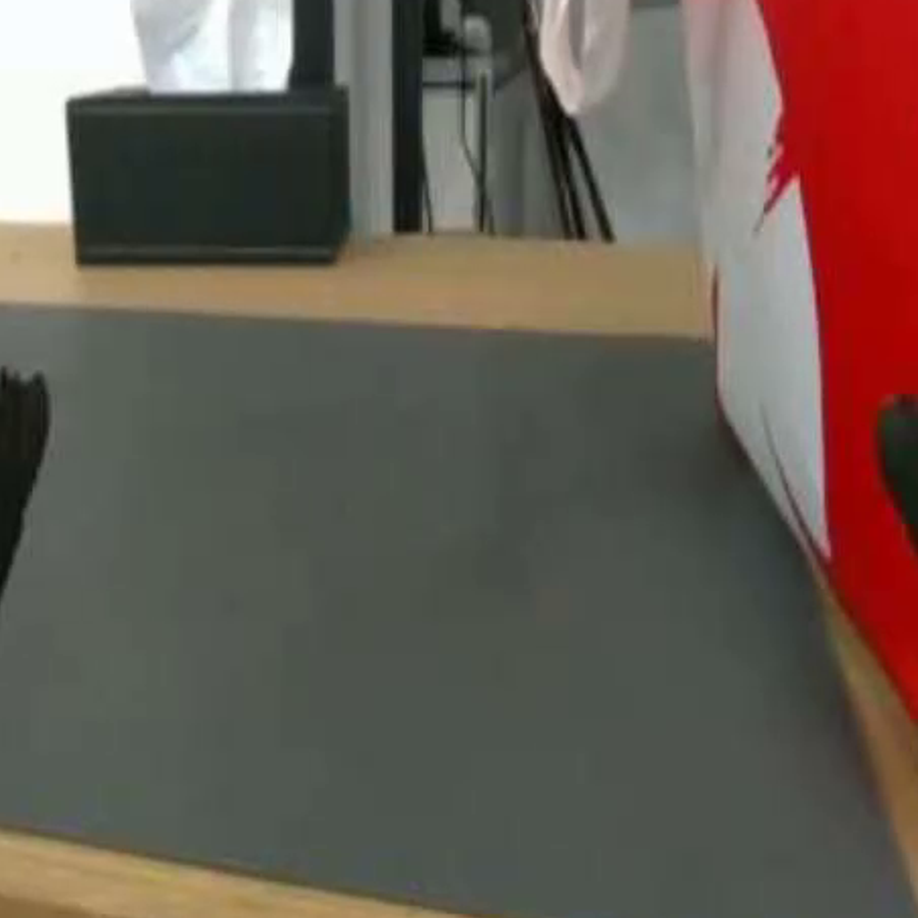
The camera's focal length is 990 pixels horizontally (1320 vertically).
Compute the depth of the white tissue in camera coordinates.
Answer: 76.7 centimeters
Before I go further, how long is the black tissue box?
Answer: 20.9 centimeters
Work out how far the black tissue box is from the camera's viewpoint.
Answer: 73.7 centimeters
